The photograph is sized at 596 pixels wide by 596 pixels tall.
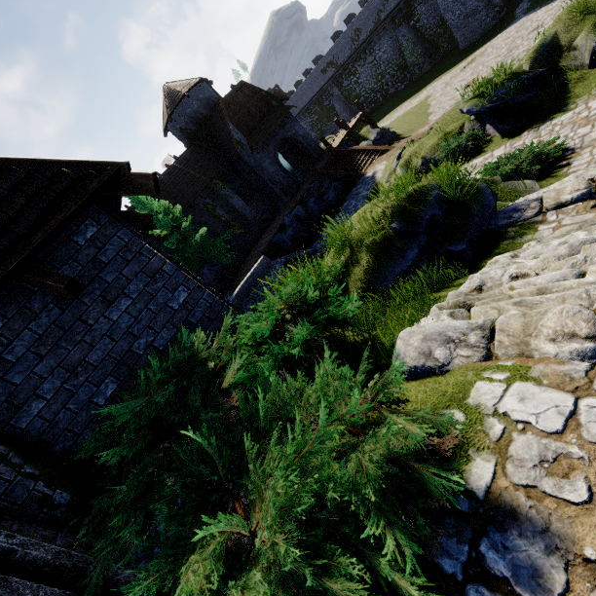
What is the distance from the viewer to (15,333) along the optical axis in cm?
380

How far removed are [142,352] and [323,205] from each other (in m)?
20.2

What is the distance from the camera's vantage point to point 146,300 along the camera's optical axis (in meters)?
4.56

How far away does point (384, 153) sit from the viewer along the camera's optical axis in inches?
933

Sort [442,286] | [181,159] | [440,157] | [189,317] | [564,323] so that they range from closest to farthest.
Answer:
[564,323]
[189,317]
[442,286]
[440,157]
[181,159]

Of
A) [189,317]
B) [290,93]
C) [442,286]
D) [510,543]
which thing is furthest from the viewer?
[290,93]

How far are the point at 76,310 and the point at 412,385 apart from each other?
4.22 metres

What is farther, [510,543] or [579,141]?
[579,141]

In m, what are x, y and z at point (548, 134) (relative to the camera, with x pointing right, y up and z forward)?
(7.85, 5.11, 9.70)

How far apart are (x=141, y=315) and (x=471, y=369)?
4.19m

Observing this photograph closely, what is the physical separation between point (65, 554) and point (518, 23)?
127 ft

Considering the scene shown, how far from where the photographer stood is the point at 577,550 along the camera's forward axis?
4.46ft

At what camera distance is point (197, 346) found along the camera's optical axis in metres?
3.47

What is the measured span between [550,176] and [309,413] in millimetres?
9429

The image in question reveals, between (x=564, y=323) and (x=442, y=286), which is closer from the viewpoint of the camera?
(x=564, y=323)

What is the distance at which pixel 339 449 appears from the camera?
7.31ft

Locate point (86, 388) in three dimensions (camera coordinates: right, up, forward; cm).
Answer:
(-281, -119, 414)

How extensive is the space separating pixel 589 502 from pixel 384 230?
5.43m

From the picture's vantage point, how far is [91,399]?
13.7 feet

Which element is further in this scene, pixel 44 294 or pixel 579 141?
pixel 579 141

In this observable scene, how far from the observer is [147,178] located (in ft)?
13.3

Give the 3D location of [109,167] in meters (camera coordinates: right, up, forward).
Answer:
(-2.39, 1.65, 3.92)

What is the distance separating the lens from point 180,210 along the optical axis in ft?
70.4
